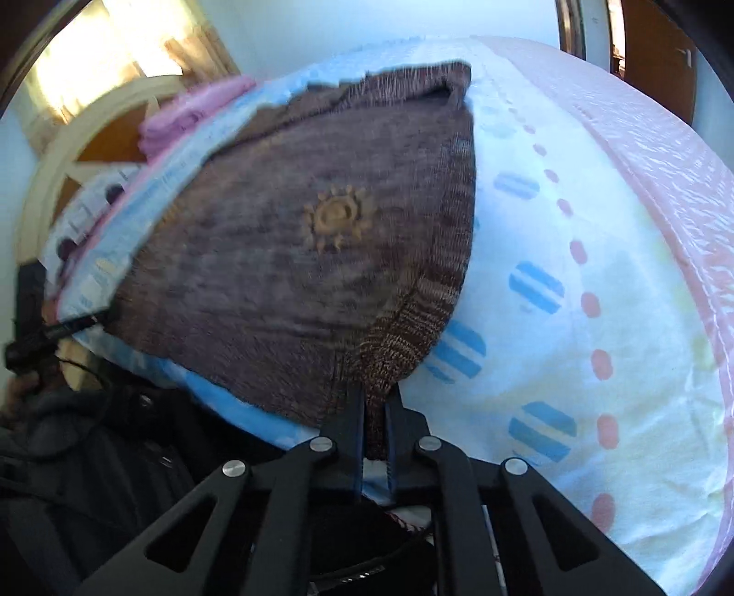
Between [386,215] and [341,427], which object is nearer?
[341,427]

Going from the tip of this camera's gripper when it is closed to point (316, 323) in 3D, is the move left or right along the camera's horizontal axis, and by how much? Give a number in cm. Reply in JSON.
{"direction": "left", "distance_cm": 3.0}

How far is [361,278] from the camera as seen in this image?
0.504 feet

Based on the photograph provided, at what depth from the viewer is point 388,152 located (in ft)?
0.668

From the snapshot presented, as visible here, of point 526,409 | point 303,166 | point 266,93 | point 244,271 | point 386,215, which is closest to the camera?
point 526,409

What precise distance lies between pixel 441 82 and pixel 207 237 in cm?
29.1

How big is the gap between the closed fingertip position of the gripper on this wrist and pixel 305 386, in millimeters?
37

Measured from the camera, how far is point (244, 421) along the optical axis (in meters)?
0.157

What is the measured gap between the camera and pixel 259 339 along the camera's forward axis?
0.165m

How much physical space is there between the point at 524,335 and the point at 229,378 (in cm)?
17.3

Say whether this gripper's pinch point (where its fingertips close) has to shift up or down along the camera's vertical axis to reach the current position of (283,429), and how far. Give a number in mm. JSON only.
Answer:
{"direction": "down", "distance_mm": 27}

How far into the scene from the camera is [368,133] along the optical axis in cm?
23.3

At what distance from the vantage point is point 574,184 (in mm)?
144

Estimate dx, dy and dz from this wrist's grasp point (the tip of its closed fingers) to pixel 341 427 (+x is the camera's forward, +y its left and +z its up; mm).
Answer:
(-43, 10, 0)

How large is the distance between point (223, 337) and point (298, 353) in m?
0.070

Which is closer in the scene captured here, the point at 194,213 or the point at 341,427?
the point at 341,427

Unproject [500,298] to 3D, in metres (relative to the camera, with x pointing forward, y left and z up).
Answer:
(0.122, -0.061, 0.008)

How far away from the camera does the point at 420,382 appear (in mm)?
116

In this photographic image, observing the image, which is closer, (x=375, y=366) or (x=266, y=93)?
(x=375, y=366)

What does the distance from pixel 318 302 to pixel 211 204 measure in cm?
21.0

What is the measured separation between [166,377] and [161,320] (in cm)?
5.3

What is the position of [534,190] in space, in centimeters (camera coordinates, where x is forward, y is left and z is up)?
(15.0, -10.8, 8.3)

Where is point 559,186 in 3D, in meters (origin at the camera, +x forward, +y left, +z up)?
(0.147, -0.130, 0.090)

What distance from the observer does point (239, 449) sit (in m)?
0.149

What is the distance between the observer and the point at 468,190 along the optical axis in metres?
0.153

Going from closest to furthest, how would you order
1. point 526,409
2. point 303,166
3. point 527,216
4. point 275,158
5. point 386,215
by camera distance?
1. point 526,409
2. point 527,216
3. point 386,215
4. point 303,166
5. point 275,158

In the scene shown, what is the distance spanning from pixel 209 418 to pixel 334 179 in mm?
202
